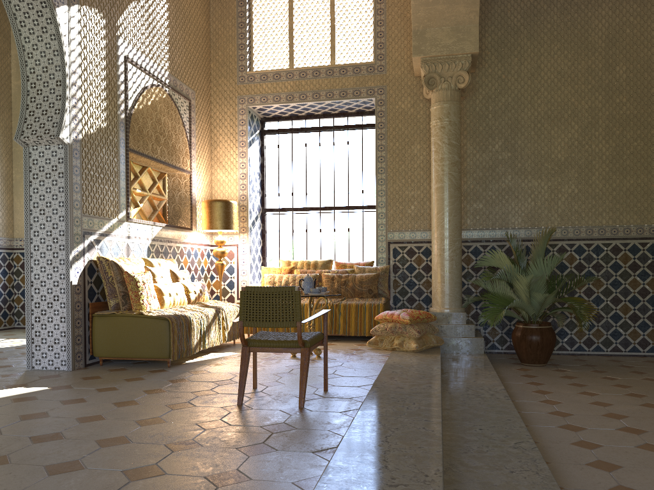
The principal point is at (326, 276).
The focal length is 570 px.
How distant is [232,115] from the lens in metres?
12.5

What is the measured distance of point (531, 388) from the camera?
8126 mm

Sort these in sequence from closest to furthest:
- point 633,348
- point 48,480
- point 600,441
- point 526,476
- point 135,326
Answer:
point 48,480, point 526,476, point 600,441, point 135,326, point 633,348

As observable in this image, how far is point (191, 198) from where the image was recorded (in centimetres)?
1152

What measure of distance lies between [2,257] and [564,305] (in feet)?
41.1

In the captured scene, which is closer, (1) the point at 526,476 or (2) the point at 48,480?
(2) the point at 48,480

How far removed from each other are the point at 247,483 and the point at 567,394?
560cm

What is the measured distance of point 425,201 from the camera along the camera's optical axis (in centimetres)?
1171

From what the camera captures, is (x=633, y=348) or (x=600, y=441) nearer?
(x=600, y=441)

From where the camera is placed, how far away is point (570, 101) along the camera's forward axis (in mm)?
11136

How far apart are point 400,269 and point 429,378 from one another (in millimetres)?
4938

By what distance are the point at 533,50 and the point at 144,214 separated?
8.20 meters

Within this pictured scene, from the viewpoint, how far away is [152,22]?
10.1 meters

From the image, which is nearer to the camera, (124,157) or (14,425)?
(14,425)

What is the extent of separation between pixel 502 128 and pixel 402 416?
8.00 meters

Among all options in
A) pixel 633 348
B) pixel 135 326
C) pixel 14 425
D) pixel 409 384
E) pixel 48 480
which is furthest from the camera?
pixel 633 348

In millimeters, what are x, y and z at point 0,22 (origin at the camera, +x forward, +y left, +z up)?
(13257, 7644, 5959)

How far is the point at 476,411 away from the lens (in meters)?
6.15

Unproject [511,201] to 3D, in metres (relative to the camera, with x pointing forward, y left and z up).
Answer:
(11.38, -3.71, 1.52)

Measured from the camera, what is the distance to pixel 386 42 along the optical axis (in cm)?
1182

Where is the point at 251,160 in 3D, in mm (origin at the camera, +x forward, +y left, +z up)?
(12688, 1684, 2608)

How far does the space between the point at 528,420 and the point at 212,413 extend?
356cm

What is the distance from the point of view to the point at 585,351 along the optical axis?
11134 millimetres
